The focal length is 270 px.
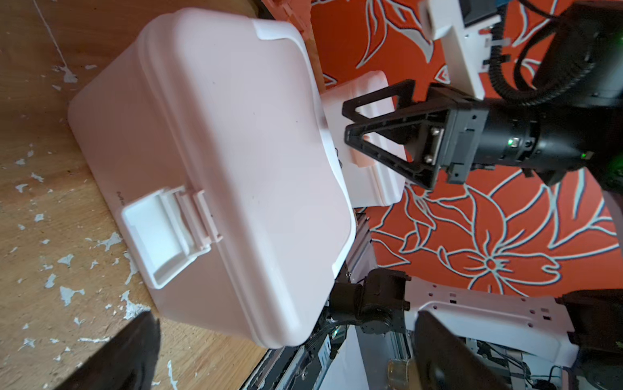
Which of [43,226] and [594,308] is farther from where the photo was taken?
[594,308]

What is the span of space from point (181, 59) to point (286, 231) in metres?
0.116

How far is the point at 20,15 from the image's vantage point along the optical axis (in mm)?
175

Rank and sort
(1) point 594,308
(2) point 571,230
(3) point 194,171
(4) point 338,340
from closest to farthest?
(3) point 194,171 → (1) point 594,308 → (4) point 338,340 → (2) point 571,230

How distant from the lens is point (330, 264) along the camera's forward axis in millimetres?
232

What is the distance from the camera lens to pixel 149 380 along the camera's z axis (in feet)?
0.308

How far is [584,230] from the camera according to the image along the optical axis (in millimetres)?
612

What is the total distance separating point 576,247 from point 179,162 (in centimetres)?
79.3

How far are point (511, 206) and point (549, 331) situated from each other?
0.328 metres

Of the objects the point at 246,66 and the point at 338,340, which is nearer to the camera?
the point at 246,66

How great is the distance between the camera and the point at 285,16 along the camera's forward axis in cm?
43.0

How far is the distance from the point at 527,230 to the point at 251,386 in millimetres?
644

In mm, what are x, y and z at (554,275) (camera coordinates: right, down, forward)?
(526, 160, 660)

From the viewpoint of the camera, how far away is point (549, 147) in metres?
0.241

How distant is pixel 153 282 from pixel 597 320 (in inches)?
19.74

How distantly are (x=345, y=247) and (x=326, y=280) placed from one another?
1.82 inches

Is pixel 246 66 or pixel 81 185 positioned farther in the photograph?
pixel 81 185

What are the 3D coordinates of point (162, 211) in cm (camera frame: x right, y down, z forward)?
(-8.8, 0.9, 15.4)

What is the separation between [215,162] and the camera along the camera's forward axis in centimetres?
14.6

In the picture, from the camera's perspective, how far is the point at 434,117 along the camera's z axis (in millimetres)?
225

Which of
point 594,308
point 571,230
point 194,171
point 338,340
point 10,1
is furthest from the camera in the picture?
point 571,230

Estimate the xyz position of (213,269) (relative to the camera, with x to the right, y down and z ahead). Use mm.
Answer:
(-65, 45, 177)

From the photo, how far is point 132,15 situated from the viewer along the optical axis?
0.248m
